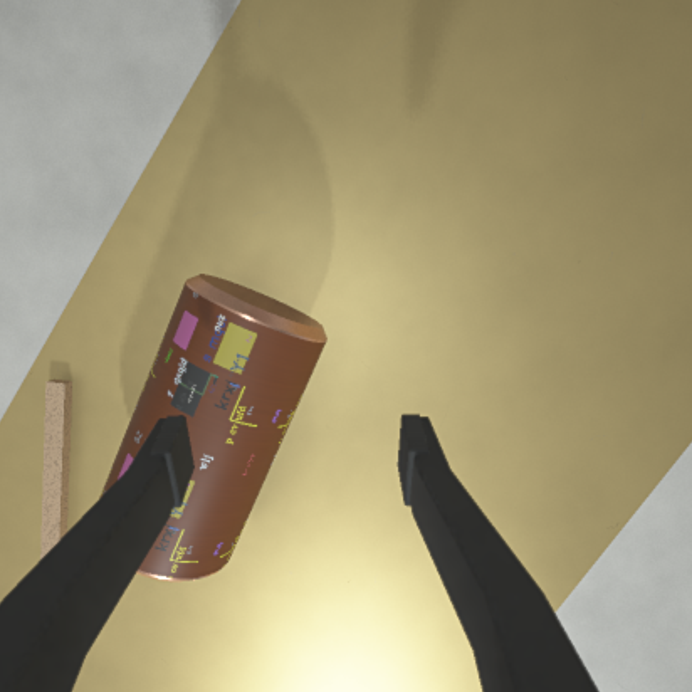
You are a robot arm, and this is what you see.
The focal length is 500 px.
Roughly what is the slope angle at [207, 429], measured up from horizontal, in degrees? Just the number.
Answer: 10
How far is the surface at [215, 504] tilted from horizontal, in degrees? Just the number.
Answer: 37
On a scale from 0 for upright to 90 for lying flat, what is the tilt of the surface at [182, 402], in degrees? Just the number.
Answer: 76
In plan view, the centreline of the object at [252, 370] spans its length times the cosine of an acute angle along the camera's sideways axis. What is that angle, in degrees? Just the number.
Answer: 66
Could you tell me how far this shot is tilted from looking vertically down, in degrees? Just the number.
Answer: 7
